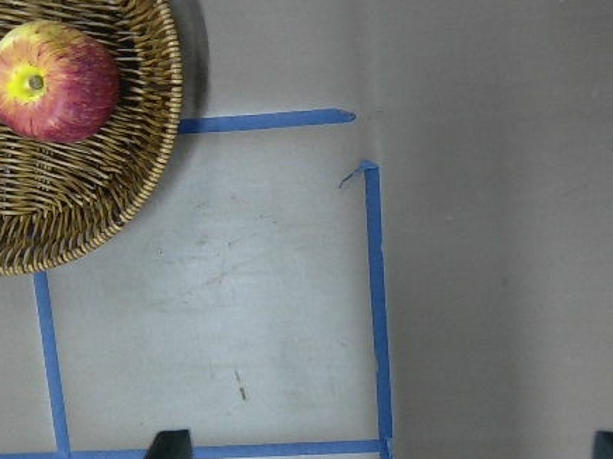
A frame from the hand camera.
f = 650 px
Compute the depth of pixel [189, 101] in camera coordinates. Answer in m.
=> 0.434 m.
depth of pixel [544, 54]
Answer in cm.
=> 41.6 cm.
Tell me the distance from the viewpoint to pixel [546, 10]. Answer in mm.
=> 412 mm.
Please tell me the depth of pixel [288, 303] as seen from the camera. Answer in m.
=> 0.450 m.
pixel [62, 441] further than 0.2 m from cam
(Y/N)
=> Y.
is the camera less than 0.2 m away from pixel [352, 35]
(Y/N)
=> N.
